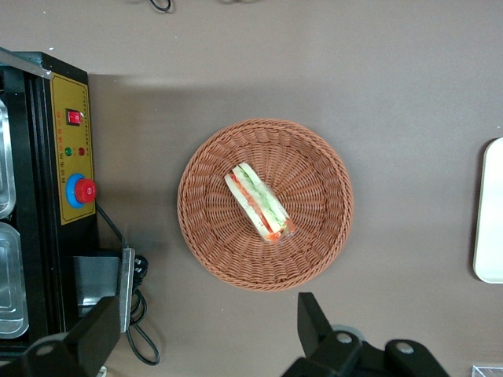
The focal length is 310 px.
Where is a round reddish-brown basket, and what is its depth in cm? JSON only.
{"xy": [314, 162], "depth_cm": 52.7}
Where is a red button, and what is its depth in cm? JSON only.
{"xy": [86, 191], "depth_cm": 50.7}
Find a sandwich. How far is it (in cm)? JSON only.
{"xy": [259, 202], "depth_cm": 46.5}
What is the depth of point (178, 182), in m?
0.57
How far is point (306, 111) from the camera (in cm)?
53.9
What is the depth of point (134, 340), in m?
0.61
